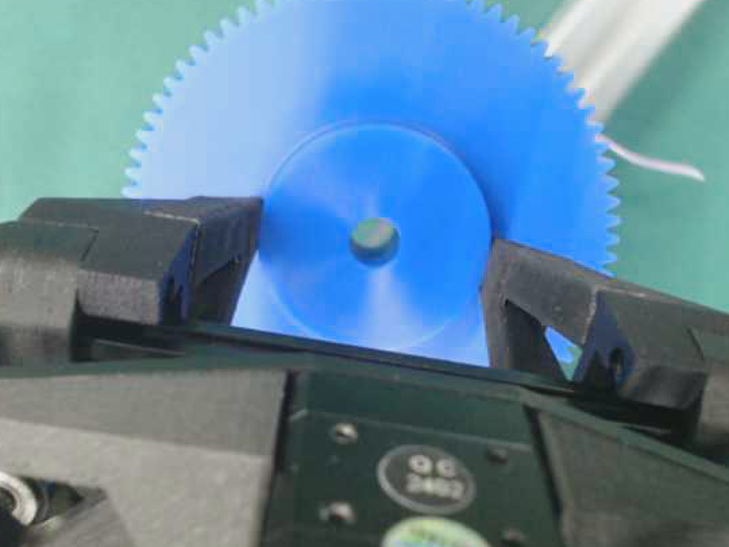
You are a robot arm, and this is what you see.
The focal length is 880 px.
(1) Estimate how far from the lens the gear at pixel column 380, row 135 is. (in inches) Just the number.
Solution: 6.9
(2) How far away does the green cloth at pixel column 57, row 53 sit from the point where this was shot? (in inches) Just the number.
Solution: 11.2
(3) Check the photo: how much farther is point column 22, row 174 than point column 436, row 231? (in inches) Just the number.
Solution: 4.4
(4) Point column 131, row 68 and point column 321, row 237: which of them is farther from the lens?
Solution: point column 131, row 68
